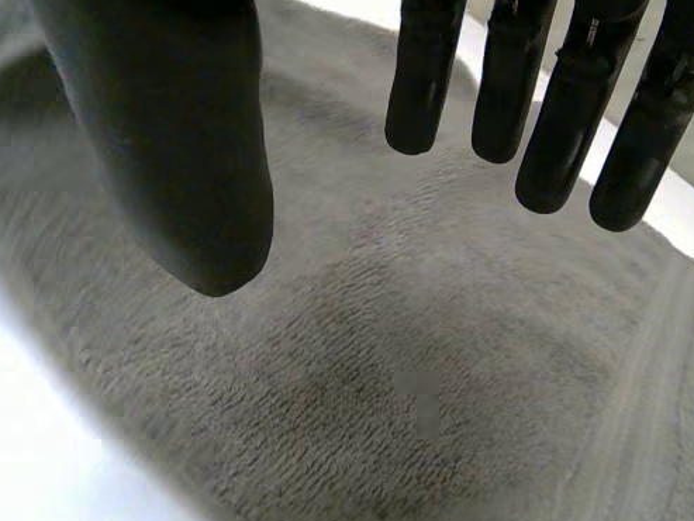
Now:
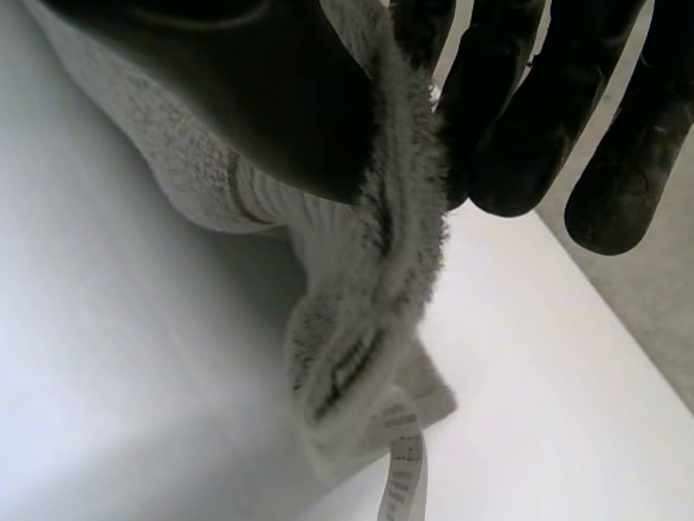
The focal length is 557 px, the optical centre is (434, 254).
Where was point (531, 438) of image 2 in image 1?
out of view
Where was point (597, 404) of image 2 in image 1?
out of view
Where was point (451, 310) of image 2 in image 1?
out of view
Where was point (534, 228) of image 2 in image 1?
out of view
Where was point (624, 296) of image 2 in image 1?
out of view
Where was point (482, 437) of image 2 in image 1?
out of view
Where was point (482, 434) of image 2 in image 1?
out of view
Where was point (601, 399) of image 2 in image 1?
out of view
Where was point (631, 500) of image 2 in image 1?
out of view
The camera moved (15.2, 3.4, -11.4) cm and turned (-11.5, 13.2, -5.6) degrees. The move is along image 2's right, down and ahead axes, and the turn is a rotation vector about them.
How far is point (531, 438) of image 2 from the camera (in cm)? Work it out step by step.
In image 1: out of view, so can't triangulate
Estimated depth ≈ 50.8 cm
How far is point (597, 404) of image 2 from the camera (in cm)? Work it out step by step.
In image 1: out of view, so can't triangulate
Estimated depth ≈ 59.1 cm
